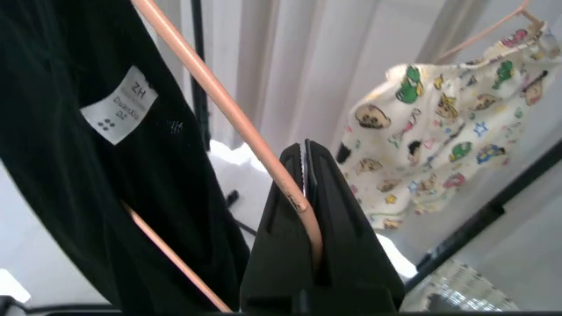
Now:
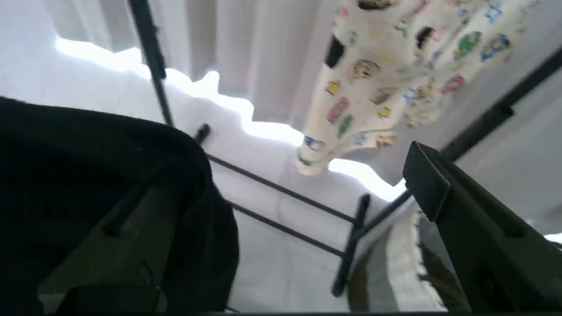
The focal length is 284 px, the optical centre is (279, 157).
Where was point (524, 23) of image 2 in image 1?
[512, 137]
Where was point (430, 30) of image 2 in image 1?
[419, 143]
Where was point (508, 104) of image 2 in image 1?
[501, 203]
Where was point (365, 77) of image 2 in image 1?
[371, 171]
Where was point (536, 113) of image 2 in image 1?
[551, 212]
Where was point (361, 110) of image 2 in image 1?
[369, 195]
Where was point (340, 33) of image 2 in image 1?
[346, 141]
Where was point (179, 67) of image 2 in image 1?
[220, 137]
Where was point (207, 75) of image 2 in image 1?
[243, 145]
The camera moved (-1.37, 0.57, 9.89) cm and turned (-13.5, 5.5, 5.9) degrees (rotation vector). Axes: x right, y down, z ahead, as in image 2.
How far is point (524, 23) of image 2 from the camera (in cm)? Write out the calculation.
Match in image 1: (512, 137)
Lens distortion: small
Without the rotation = (512, 137) rotated by (13.5, -5.5, -5.9) degrees = (474, 49)
Shift in x = 474 - 524 = -50 px
Pixels from centre = 474 - 279 = 195 px
Depth = (focal length · move right - pixels from centre · move ahead) / shift = (284 · (-1.37) - 195 · 9.89) / (-50) = (-389.08 - 1928.55) / (-50) = -2317.63 / (-50) = 46.4 cm
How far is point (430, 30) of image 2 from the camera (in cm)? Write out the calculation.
Match in image 1: (419, 143)
Lens distortion: small
Without the rotation = (419, 143) rotated by (13.5, -5.5, -5.9) degrees = (386, 63)
Shift in x = 386 - 430 = -44 px
Pixels from centre = 386 - 279 = 107 px
Depth = (focal length · move right - pixels from centre · move ahead) / shift = (284 · (-1.37) - 107 · 9.89) / (-44) = (-389.08 - 1058.23) / (-44) = -1447.31 / (-44) = 32.9 cm
